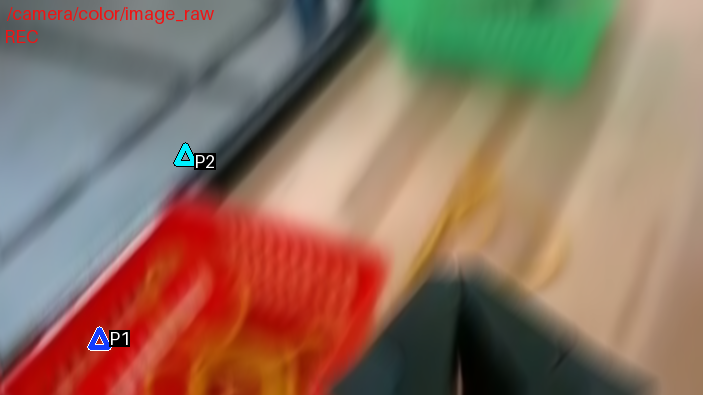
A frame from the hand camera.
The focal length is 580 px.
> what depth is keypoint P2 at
185.1 cm
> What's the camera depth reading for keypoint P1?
24.8 cm
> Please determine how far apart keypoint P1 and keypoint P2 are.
166.4 cm
